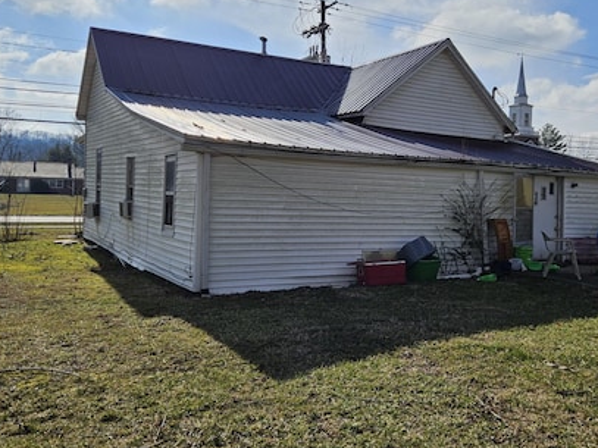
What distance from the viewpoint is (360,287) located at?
998 cm

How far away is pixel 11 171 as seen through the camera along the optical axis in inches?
2484

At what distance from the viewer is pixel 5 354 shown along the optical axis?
598 cm

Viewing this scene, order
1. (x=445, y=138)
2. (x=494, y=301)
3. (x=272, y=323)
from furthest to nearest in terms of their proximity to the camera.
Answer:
(x=445, y=138) > (x=494, y=301) > (x=272, y=323)

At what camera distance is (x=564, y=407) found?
440 centimetres

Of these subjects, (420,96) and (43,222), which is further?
(43,222)

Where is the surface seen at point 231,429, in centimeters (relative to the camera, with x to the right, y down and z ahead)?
(-47, 147, 413)

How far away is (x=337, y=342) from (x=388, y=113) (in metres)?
9.29

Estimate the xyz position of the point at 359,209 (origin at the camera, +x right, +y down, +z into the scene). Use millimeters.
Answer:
(1143, -282, 10346)

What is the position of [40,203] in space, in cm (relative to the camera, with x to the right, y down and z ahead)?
(-1993, -170, 4518)

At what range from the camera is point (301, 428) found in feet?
13.5

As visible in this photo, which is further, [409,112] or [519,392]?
[409,112]

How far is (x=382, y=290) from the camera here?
971cm

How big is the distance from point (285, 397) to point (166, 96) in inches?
401

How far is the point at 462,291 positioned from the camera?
973 cm

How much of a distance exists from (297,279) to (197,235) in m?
1.98

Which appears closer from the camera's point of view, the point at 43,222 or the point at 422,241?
the point at 422,241

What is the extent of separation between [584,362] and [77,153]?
77714 millimetres

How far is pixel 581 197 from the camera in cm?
1469

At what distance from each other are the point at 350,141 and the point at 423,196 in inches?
74.0

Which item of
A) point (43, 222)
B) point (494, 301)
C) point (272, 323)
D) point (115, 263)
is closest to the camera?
point (272, 323)

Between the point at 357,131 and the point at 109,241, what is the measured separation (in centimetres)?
704

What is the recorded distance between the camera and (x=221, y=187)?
8.99m
